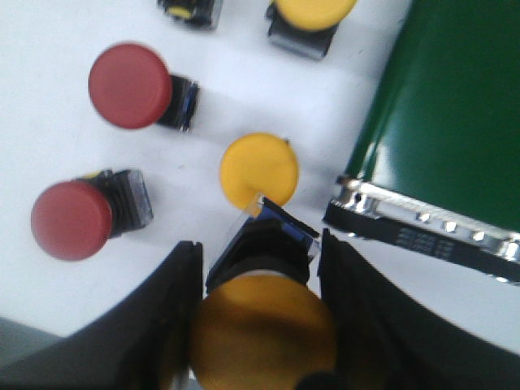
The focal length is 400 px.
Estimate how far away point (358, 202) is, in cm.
19.1
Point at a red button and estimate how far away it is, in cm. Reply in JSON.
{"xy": [128, 80], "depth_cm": 18.5}
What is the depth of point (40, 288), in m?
0.27
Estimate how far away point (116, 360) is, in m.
0.06
